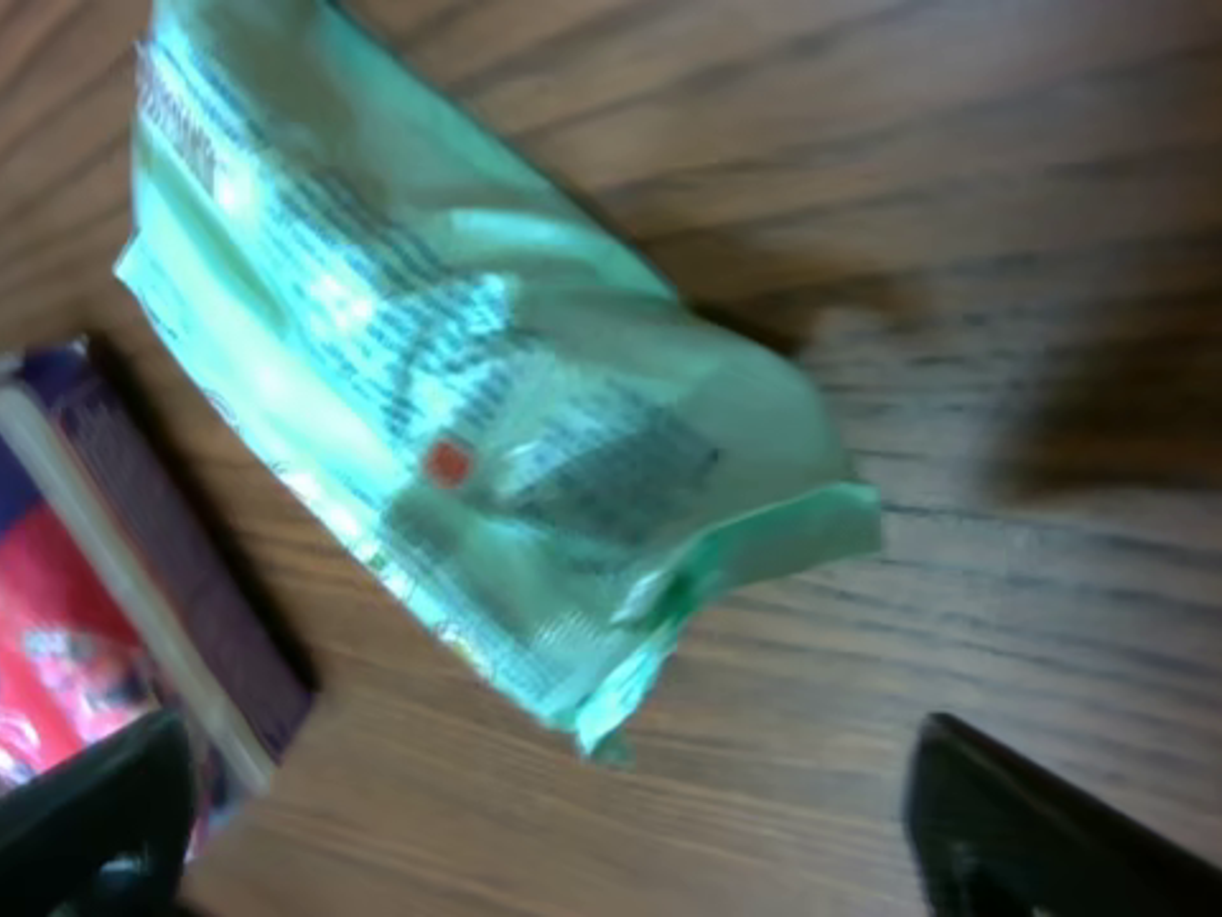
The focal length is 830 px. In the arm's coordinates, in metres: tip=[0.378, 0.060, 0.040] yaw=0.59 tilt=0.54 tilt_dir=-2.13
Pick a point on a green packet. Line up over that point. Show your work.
Green packet: pixel (568, 459)
Where the gripper would land: (597, 675)
Offset right in the image ≈ -0.009 m
Offset up in the image ≈ 0.024 m
Image right, in the arm's axes = (cos(yaw), sin(yaw)) = (cos(0.59), sin(0.59)) = (0.831, 0.556)
Image up, in the arm's axes = (-sin(yaw), cos(yaw)) = (-0.556, 0.831)
Move = offset right × image right + offset up × image up = -0.009 × (0.831, 0.556) + 0.024 × (-0.556, 0.831) = (-0.021, 0.015) m
New position = tip + move = (0.378, 0.060) + (-0.021, 0.015) = (0.357, 0.075) m
Length of the move = √((-0.021)² + 0.015²) = 0.026 m
Lined up before the move (within 0.02 m)? 0.026 ≥ 0.02, so no
